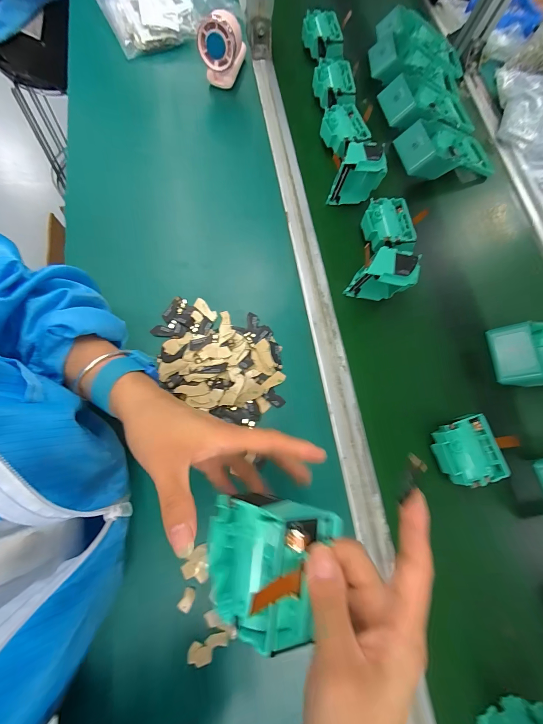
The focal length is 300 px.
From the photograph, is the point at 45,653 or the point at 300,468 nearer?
the point at 45,653

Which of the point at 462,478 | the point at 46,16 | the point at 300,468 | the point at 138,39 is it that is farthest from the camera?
the point at 46,16

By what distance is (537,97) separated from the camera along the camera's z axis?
575 mm

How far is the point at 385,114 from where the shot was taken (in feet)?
1.76

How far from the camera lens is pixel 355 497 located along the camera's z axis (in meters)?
0.35

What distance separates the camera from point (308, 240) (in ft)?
1.46

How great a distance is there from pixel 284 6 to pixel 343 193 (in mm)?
649

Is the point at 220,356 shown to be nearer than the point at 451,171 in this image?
Yes

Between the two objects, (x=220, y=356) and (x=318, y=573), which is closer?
(x=318, y=573)

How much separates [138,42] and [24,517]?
0.70 meters

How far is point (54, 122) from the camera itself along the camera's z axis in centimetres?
107.7

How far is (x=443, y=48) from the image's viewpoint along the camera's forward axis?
0.60m

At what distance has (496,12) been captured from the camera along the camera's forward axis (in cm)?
58.6

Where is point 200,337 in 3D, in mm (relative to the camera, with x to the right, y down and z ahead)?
(-86, -29, 368)

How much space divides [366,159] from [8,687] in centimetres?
58.2

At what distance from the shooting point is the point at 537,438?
0.42 meters

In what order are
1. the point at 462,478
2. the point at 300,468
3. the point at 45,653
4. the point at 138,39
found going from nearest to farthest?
1. the point at 45,653
2. the point at 300,468
3. the point at 462,478
4. the point at 138,39

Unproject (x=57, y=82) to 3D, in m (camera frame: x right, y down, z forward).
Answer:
(-0.553, -0.720, 0.782)

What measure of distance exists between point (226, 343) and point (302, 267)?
0.16 m

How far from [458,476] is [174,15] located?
82.3 cm

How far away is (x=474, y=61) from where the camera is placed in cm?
63.7

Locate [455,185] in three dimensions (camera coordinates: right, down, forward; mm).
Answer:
(330, -315, 541)

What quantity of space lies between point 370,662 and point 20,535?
20.7 cm
